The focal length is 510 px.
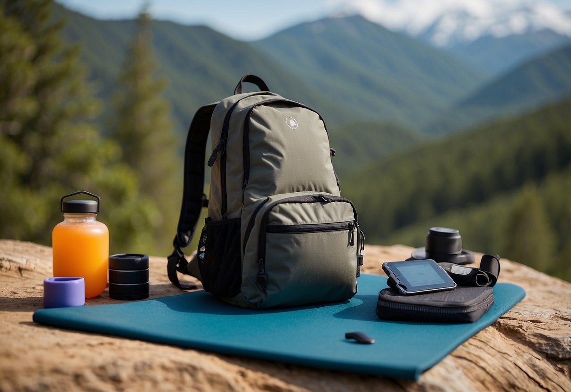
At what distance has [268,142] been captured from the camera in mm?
2344

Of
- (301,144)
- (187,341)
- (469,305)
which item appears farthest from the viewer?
(301,144)

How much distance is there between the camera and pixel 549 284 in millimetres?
3473

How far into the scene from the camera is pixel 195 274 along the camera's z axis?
8.68 ft

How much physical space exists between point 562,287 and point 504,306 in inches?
53.5

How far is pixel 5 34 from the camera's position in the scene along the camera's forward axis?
468 inches

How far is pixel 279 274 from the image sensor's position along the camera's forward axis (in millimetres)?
2180

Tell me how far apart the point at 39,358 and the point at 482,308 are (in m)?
1.71

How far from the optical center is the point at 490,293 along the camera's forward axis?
2314mm

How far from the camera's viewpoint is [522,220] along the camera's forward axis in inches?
1437

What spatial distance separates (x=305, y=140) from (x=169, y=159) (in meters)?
27.3

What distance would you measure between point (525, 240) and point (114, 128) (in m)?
28.2

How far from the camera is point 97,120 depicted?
7350 centimetres

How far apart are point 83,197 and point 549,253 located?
34.9m

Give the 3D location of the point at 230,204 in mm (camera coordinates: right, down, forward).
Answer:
(-254, 40, 2359)

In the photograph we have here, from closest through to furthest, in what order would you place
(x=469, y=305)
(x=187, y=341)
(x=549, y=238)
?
(x=187, y=341), (x=469, y=305), (x=549, y=238)

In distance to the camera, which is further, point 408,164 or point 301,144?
point 408,164

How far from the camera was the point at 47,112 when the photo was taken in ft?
50.3

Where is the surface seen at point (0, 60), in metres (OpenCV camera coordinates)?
(-6.82, -3.24, 12.13)

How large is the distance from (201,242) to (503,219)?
58378 millimetres

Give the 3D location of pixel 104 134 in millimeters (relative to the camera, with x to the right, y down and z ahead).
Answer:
(-10916, -3729, 30562)

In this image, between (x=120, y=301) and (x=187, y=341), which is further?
(x=120, y=301)
